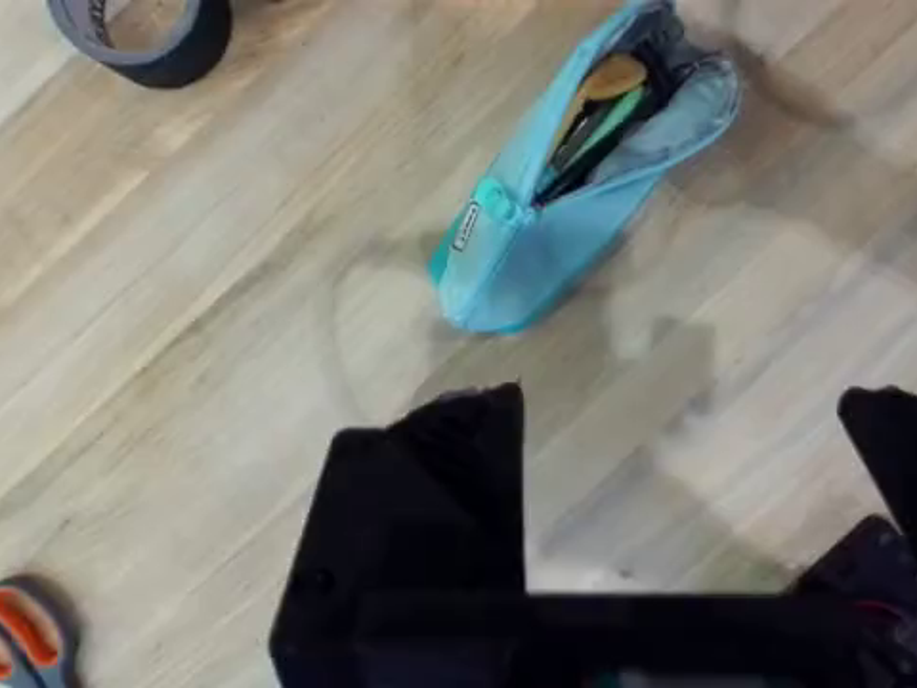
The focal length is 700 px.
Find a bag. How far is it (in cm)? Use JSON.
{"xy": [524, 241], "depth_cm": 39.4}
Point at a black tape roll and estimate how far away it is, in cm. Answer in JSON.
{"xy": [163, 67], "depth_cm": 43.7}
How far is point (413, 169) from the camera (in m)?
0.479
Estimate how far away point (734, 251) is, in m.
0.489
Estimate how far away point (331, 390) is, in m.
0.488
